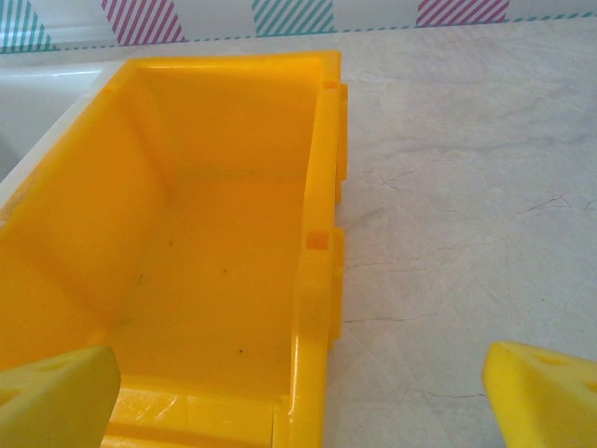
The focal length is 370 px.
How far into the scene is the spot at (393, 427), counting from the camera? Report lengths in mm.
Approx. 144 mm
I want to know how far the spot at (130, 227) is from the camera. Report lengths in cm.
Approx. 19.7 cm
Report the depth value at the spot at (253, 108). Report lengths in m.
Approx. 0.207 m
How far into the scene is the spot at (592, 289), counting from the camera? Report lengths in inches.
Approx. 6.7 in
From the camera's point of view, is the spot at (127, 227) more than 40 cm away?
No
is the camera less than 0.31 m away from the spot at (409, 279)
Yes
